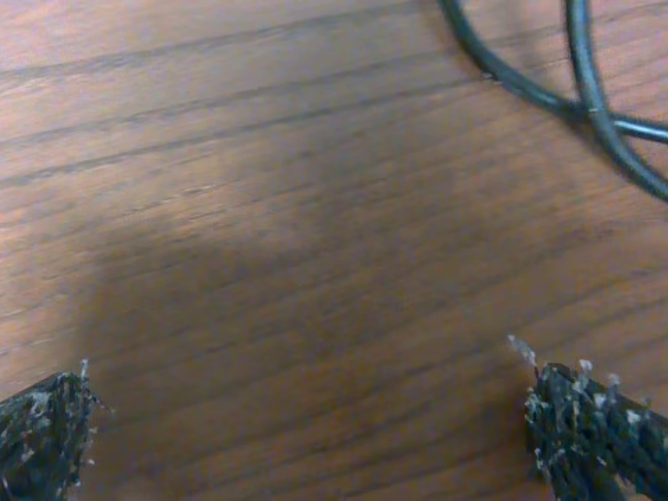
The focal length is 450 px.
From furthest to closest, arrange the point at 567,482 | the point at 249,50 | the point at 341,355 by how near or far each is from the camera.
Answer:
the point at 249,50, the point at 341,355, the point at 567,482

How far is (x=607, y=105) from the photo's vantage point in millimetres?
115

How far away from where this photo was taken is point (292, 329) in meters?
0.107

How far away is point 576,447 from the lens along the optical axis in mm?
79

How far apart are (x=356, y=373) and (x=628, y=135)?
0.303 ft

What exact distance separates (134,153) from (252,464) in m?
0.085

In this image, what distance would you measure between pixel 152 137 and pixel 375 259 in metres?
0.069

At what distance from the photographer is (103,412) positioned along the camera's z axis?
10.1 cm

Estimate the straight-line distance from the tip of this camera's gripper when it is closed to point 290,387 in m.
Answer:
0.010

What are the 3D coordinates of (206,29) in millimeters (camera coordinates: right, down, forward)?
(-38, -65, 129)

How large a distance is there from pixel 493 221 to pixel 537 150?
23mm

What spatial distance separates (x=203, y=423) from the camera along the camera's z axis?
0.332ft

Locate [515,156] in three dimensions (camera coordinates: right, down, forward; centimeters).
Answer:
(4.7, -2.4, 12.0)

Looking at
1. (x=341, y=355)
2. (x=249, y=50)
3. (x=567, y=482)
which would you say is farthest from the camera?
(x=249, y=50)

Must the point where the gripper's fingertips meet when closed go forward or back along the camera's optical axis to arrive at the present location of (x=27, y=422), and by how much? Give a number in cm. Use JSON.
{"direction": "back", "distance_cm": 2.1}

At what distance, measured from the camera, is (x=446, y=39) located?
0.130 metres

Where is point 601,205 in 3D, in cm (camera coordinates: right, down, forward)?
(6.6, -1.1, 11.7)

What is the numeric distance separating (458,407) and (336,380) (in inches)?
1.10

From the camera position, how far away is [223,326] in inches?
4.22

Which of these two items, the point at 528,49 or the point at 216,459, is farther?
the point at 528,49

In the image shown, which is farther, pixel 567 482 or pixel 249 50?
pixel 249 50

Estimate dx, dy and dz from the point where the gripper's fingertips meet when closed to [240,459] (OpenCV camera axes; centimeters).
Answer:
(-1.3, 1.2, 0.5)

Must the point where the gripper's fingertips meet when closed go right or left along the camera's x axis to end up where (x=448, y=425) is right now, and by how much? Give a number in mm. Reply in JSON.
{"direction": "right", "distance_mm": 33}

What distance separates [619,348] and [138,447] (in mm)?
112

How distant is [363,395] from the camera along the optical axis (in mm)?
104

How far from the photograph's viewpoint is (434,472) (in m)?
0.100
